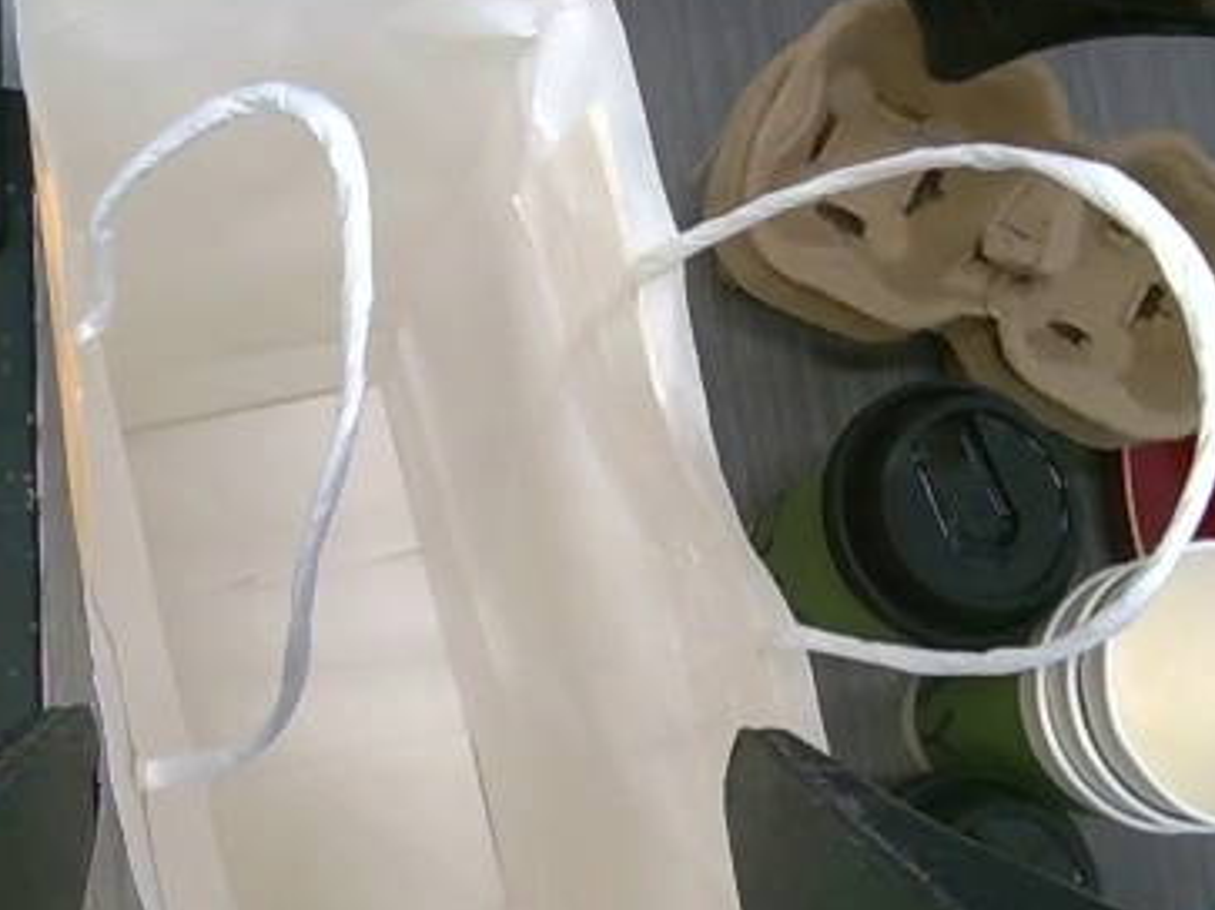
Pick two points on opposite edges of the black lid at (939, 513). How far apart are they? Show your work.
Actual size ≈ 8.2 cm
Opposite edges: (825, 513), (1072, 513)
Size in pixels = 1072 − 825 = 247 px
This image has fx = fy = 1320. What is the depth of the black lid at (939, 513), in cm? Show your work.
Distance from the camera = focal length × actual size / size in pixels = 1320 × 8.2 / 247 = 43.8 cm
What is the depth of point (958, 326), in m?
0.507
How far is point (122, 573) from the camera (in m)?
0.220
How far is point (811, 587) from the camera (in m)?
0.448
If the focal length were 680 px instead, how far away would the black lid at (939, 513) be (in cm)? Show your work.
Distance from the camera = focal length × actual size / size in pixels = 680 × 8.2 / 247 = 22.6 cm
